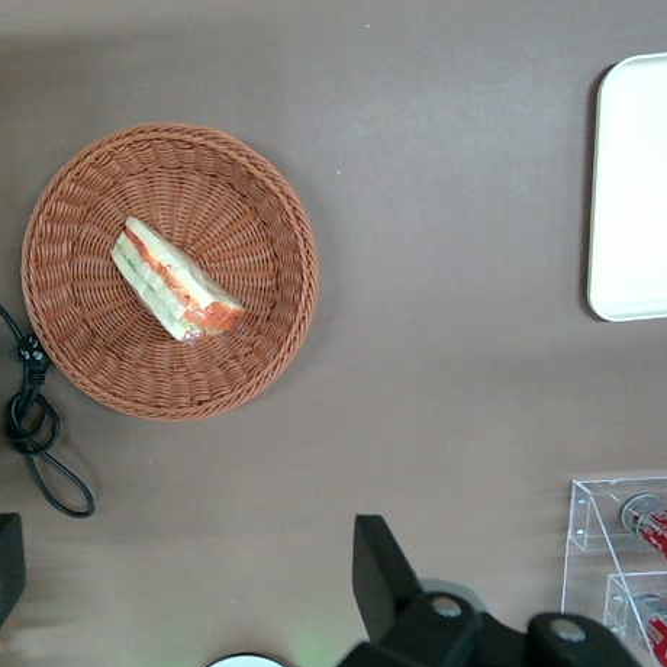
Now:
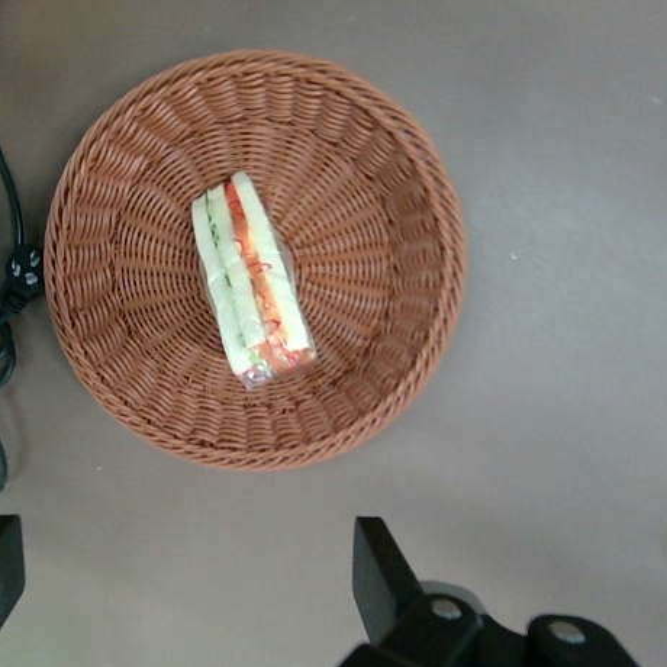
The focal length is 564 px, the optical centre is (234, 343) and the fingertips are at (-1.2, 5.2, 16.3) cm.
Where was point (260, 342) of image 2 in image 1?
[183, 313]
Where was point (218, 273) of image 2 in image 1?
[143, 286]
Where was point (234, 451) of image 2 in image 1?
[223, 397]
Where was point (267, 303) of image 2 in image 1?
[177, 288]
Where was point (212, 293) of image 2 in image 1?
[145, 301]
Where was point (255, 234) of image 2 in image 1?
[153, 250]
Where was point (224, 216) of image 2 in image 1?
[132, 251]
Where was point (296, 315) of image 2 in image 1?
[196, 285]
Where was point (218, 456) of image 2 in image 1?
[214, 405]
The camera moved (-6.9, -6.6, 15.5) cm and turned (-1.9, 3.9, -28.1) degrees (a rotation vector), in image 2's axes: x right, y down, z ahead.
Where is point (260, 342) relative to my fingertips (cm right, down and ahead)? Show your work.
In image 1: (183, 313)
Lens distortion: small
Corrected for the turn = (183, 313) rotated by (1.9, -3.9, 28.1) degrees = (170, 265)
Disparity in x = 170 − 260 = -90 px
Pixels from centre = 170 − 234 = -64 px
Depth = (focal length × move right − pixels from centre × move ahead) ÷ disparity = (564 × (-6.9) − (-64) × 15.5) ÷ (-90) = (-3891.6 − (-992)) ÷ (-90) = -2899.6 ÷ (-90) = 32.2 cm
Right of the camera = (x − centre x) × depth ÷ focal length = (260 − 234) × 32.2 ÷ 564 = 1.5 cm
Down from the camera = (y − centre y) × depth ÷ focal length = (342 − 343) × 32.2 ÷ 564 = -0.1 cm
Offset = (right, down, depth) − fingertips = (1.5, -0.1, 32.2) − (-1.2, 5.2, 16.3) = (2.7, -5.3, 15.9) cm
Between the fingers? no
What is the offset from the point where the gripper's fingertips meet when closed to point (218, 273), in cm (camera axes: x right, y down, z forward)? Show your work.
In image 1: (143, 286)
Lens distortion: small
Corrected for the turn = (143, 286) rotated by (1.9, -3.9, 28.1) degrees = (147, 221)
Disparity in x = 147 − 218 = -71 px
Pixels from centre = 147 − 234 = -87 px
Depth = (focal length × move right − pixels from centre × move ahead) ÷ disparity = (564 × (-6.9) − (-87) × 15.5) ÷ (-71) = (-3891.6 − (-1348.5)) ÷ (-71) = -2543.1 ÷ (-71) = 35.8 cm
Right of the camera = (x − centre x) × depth ÷ focal length = (218 − 234) × 35.8 ÷ 564 = -1.0 cm
Down from the camera = (y − centre y) × depth ÷ focal length = (273 − 343) × 35.8 ÷ 564 = -4.4 cm
Offset = (right, down, depth) − fingertips = (-1.0, -4.4, 35.8) − (-1.2, 5.2, 16.3) = (0.2, -9.6, 19.5) cm
Between the fingers? no
